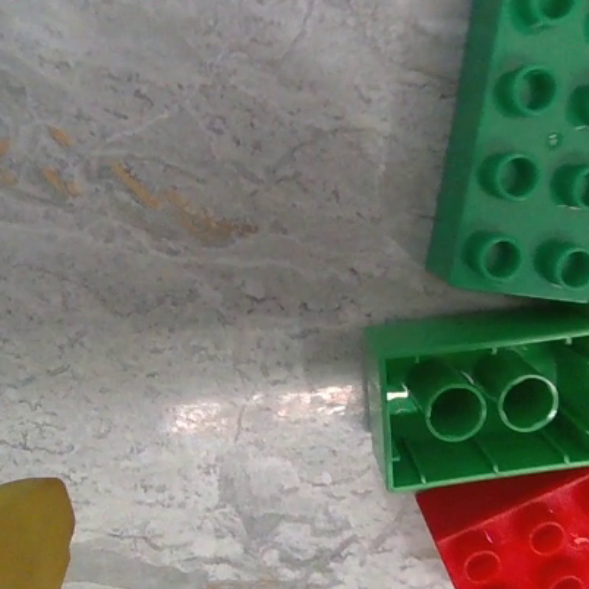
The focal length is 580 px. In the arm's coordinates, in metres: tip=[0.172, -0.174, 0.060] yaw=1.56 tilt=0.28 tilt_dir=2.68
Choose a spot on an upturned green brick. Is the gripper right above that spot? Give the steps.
Upturned green brick: pixel (493, 400)
Where the gripper would land: (313, 398)
Gap right in the picture ~ 0.038 m
Gap up in the picture ~ 0.005 m
Picture right, in the arm's axes = (cos(yaw), sin(yaw)) = (cos(1.56), sin(1.56)) = (0.011, 1.000)
Picture up, in the arm's axes = (-sin(yaw), cos(yaw)) = (-1.000, 0.011)
Move = gap right * picture right + gap up * picture up = 0.038 * (0.011, 1.000) + 0.005 * (-1.000, 0.011) = (-0.005, 0.038) m
Goal = tip + move = (0.172, -0.174) + (-0.005, 0.038) = (0.167, -0.136) m
Length of the move = sqrt((-0.005)**2 + 0.038**2) = 0.038 m
Lined up (within 0.02 m)? 0.038 >= 0.02, so no
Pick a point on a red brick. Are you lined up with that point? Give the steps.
Red brick: pixel (536, 547)
Where the gripper would land: (313, 398)
Gap right in the picture ~ 0.050 m
Gap up in the picture ~ -0.030 m
Picture right, in the arm's axes = (cos(yaw), sin(yaw)) = (cos(1.56), sin(1.56)) = (0.011, 1.000)
Picture up, in the arm's axes = (-sin(yaw), cos(yaw)) = (-1.000, 0.011)
Move = gap right * picture right + gap up * picture up = 0.050 * (0.011, 1.000) + (-0.030) * (-1.000, 0.011) = (0.031, 0.050) m
Goal = tip + move = (0.172, -0.174) + (0.031, 0.050) = (0.203, -0.124) m
Length of the move = sqrt(0.031**2 + 0.050**2) = 0.059 m
Lined up (within 0.02 m)? 0.059 >= 0.02, so no
